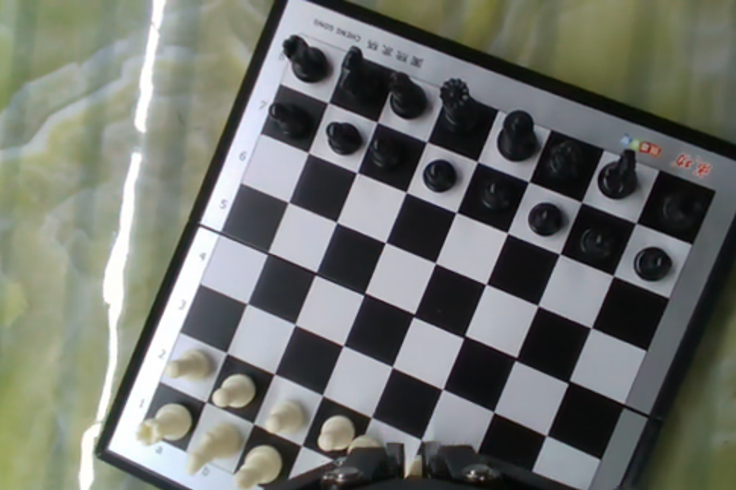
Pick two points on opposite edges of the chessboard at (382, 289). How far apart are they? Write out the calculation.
Real size ≈ 20.9 cm
Opposite edges: (193, 213), (670, 406)
Size in pixels = √((670 − 193)² + (406 − 213)²) = 515 px
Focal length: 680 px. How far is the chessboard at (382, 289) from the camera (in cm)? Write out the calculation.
Depth = focal length × real size / size in pixels = 680 × 20.9 / 515 = 27.6 cm
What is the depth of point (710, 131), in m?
0.279
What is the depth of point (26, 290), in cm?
31.5
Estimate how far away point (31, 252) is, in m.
0.315
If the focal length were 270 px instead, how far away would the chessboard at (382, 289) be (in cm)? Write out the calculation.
Depth = focal length × real size / size in pixels = 270 × 20.9 / 515 = 11.0 cm
